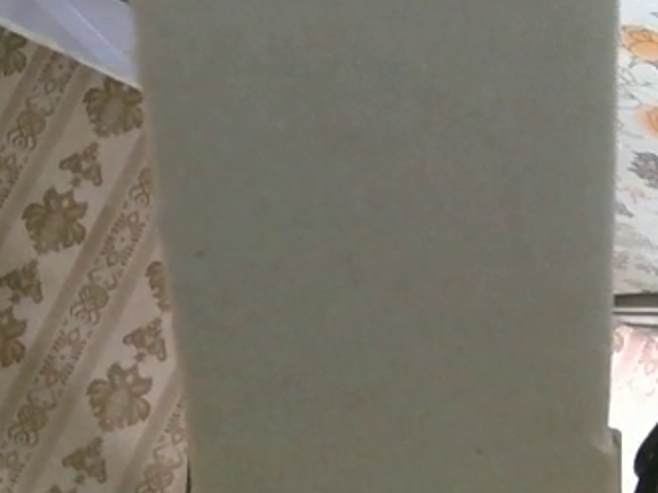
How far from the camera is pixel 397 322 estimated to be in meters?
0.054

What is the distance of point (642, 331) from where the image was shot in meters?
0.806

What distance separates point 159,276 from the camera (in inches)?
33.29

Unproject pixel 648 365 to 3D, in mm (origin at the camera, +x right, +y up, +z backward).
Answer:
(344, -128, -818)

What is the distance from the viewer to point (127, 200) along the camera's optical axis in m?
0.853

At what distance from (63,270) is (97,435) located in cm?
17.3

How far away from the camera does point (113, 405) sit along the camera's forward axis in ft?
2.749

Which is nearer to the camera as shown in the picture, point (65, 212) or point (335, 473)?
point (335, 473)

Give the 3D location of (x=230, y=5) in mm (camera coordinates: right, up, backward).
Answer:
(-6, 15, -49)

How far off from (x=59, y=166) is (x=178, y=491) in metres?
0.360

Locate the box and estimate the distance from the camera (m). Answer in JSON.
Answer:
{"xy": [373, 186], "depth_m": 0.052}

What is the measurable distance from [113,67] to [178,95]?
68.2cm

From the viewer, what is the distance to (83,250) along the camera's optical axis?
0.851 meters

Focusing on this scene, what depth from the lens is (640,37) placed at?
0.689 feet

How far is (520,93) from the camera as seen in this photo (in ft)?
0.163

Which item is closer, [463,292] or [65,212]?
[463,292]
